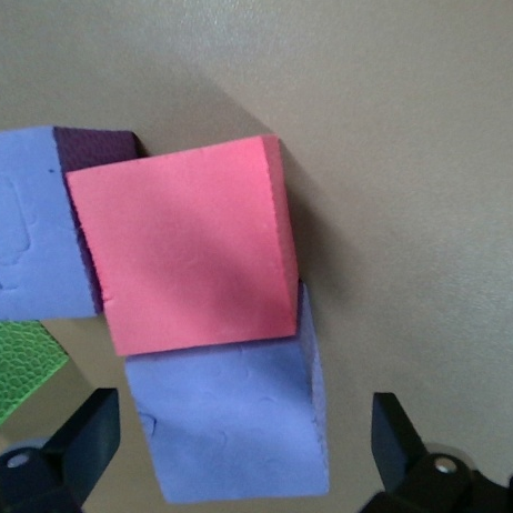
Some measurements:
Q: How far across, left or right, is the purple block at (232, 430) from the jaws in cm? Answer in JSON. Positive means right.
A: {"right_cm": -0.3}
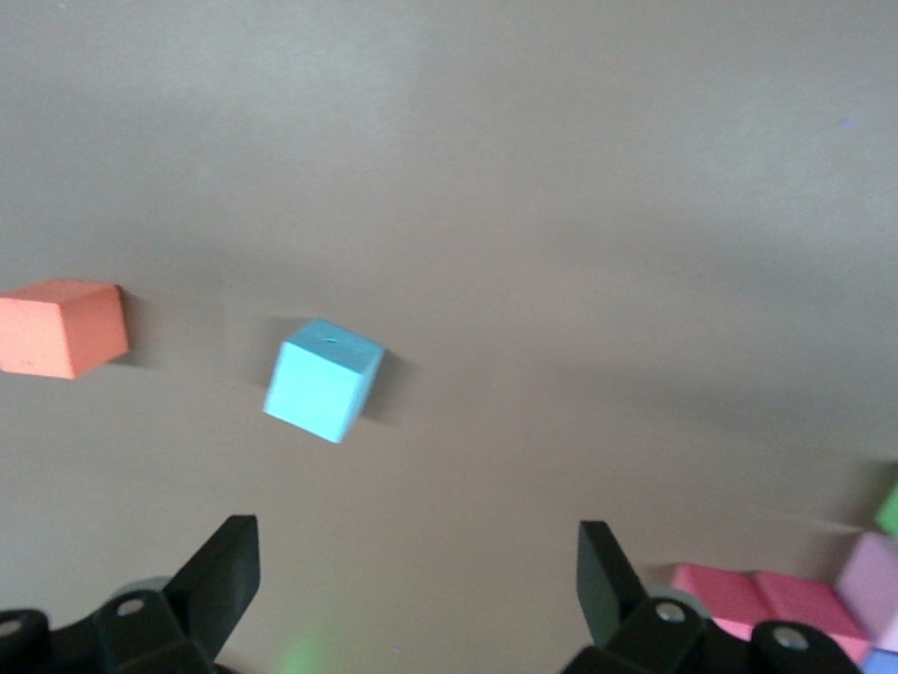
Q: How far across, left or right, is the loose light blue block at (323, 381) from the jaws in cm? Answer in JSON. Count right as positive.
A: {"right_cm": -8.2}
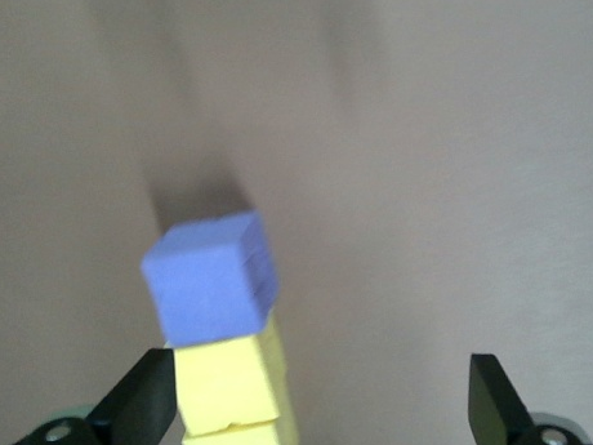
Q: How far across, left or right, is the purple cube at (208, 276) from the jaws in cm? Answer in JSON. Use signs: + is right.
A: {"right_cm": -7.5}
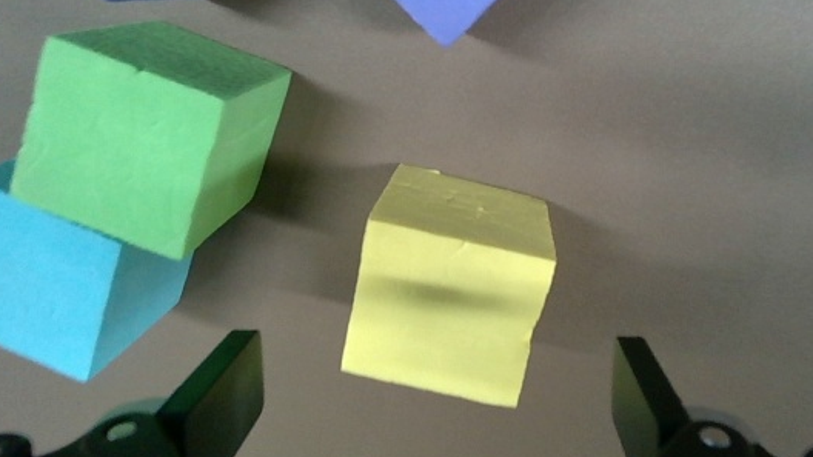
Q: How far across, left or right, is the green block at (150, 136) from the jaws in cm? Answer in JSON. Use signs: + is right.
A: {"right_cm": -9.3}
